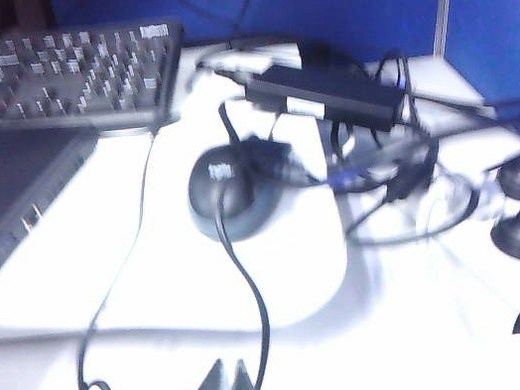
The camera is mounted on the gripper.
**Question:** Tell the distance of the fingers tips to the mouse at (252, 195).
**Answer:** 0.162 m

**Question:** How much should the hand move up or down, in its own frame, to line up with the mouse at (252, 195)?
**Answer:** down by 0.055 m

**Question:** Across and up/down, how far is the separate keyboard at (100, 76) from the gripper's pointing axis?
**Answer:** left by 0.161 m and down by 0.053 m

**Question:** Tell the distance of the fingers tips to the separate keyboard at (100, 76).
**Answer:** 0.398 m

